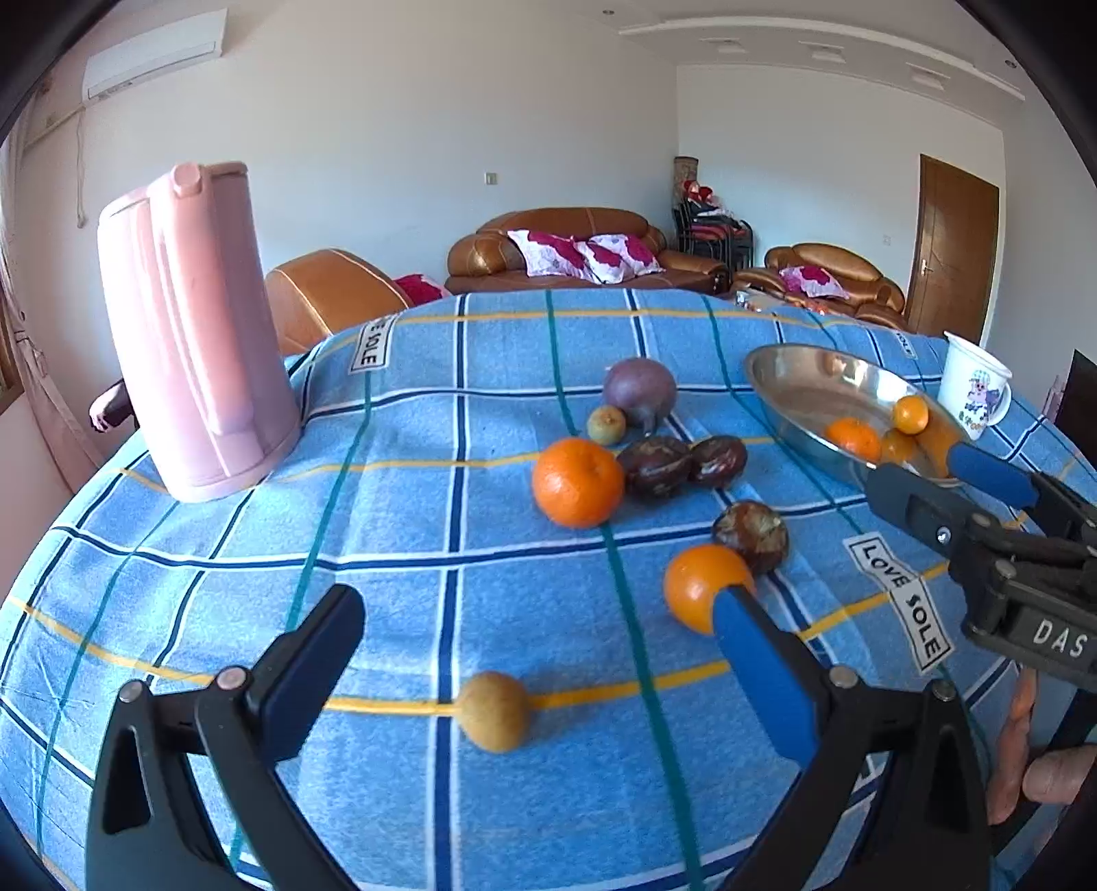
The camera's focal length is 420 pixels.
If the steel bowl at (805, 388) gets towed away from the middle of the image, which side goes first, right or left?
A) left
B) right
B

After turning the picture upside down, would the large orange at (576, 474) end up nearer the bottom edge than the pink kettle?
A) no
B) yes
A

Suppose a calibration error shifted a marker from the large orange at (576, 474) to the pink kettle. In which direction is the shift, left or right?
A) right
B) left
B

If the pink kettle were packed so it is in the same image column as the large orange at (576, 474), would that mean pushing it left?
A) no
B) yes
A

